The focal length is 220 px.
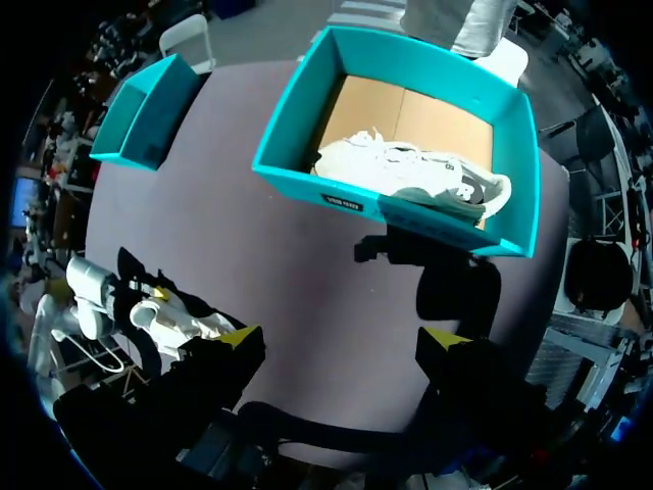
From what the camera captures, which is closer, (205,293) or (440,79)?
(440,79)

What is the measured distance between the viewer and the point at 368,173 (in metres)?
0.266

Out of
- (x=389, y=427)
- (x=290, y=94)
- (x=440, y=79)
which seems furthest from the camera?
(x=389, y=427)

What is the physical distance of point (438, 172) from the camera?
0.239 m

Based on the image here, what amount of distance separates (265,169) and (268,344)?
31.0 cm

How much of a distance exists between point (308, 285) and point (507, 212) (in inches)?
14.11

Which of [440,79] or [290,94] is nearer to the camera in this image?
[290,94]

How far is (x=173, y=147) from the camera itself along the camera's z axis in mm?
374

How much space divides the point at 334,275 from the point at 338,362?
0.543 feet

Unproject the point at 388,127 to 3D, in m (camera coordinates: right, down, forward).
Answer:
(0.086, -0.227, 0.341)

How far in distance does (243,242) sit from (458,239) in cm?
35.5

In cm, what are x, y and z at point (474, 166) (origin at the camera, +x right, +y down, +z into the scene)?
(19.4, -12.2, 25.0)

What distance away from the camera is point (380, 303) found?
0.353 meters

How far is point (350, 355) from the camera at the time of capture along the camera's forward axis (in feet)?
1.170

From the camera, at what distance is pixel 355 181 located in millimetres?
277

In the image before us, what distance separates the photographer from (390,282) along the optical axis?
1.151 ft

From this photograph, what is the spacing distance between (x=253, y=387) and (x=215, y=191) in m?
0.419

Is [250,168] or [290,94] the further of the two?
[250,168]

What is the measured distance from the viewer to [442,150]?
1.104 ft

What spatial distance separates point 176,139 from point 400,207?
565 millimetres

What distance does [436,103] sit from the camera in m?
0.332

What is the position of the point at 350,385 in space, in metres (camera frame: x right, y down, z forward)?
(0.018, 0.259, 0.358)

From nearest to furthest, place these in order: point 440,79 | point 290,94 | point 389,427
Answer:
point 290,94 → point 440,79 → point 389,427
